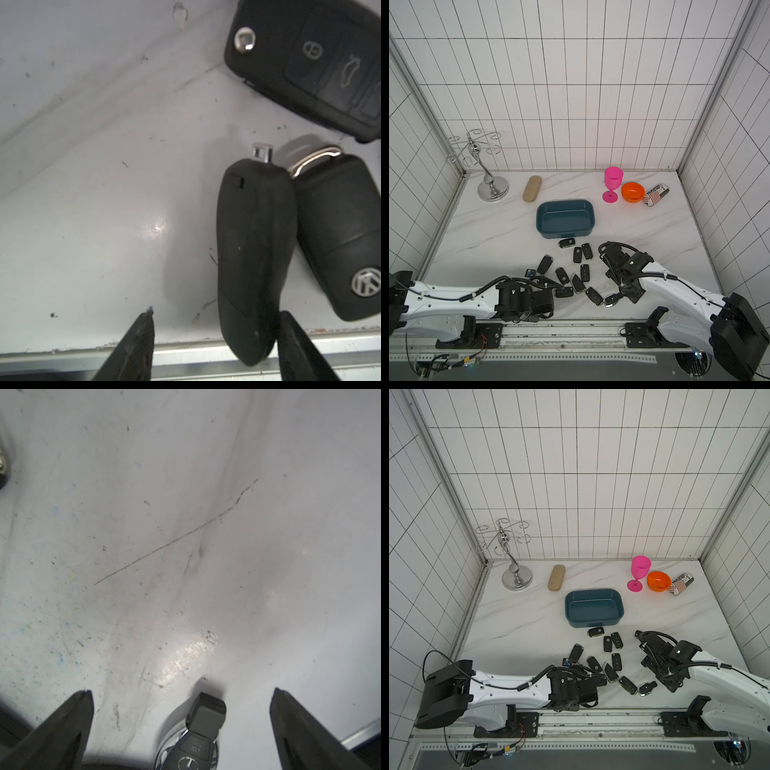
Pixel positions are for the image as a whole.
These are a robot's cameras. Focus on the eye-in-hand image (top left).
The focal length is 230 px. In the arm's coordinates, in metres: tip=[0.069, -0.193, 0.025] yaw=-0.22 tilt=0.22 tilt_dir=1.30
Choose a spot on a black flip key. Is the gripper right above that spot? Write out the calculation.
Black flip key: at (348, 233)
Going straight down, the gripper lands at: (204, 294)
Gap right in the image ≈ 0.053 m
Gap up in the image ≈ 0.035 m
Image right, in the arm's axes = (cos(yaw), sin(yaw)) = (cos(-0.22), sin(-0.22)) = (0.976, -0.218)
Image up, in the arm's axes = (-sin(yaw), cos(yaw)) = (0.218, 0.976)
Move = gap right · image right + gap up · image up = 0.053 · (0.976, -0.218) + 0.035 · (0.218, 0.976) = (0.059, 0.023) m
Goal = tip + move = (0.069, -0.193) + (0.059, 0.023) = (0.128, -0.170) m
Distance to move = √(0.059² + 0.023²) = 0.063 m
Lined up (within 0.02 m)? 0.063 ≥ 0.02, so no
